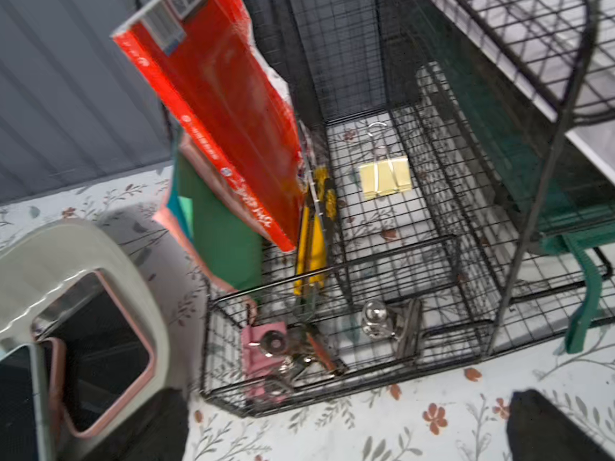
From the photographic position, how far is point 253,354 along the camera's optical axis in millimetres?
289

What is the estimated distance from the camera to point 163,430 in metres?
0.087

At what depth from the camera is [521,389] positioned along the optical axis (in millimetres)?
246

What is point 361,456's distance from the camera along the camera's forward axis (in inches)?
10.15

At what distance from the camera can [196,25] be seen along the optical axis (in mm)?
273

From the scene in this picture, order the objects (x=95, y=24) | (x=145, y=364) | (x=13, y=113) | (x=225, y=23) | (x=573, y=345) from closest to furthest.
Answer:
(x=573, y=345) < (x=225, y=23) < (x=145, y=364) < (x=95, y=24) < (x=13, y=113)

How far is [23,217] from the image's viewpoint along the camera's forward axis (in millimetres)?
531

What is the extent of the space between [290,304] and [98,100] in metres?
0.329

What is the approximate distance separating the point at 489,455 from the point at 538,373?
64 millimetres

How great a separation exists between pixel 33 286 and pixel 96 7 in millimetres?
284

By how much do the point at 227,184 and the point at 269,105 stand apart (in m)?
0.108

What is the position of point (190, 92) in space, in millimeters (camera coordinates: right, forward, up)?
(-77, 250, 88)

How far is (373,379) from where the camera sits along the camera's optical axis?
277 millimetres

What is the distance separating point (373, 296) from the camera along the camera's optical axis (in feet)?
1.038

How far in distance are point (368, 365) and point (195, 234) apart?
15.9 centimetres

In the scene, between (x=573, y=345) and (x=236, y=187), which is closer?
(x=573, y=345)

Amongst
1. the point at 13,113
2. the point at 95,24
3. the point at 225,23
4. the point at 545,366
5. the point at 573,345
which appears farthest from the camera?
the point at 13,113

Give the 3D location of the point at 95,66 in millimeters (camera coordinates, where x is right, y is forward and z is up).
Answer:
(-229, 417, 170)

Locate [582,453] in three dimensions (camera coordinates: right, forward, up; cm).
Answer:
(5.8, 7.2, -4.3)

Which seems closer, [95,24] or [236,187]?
[236,187]

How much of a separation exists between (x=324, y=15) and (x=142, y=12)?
203 millimetres

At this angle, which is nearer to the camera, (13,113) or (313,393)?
(313,393)

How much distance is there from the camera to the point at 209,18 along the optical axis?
0.290 m
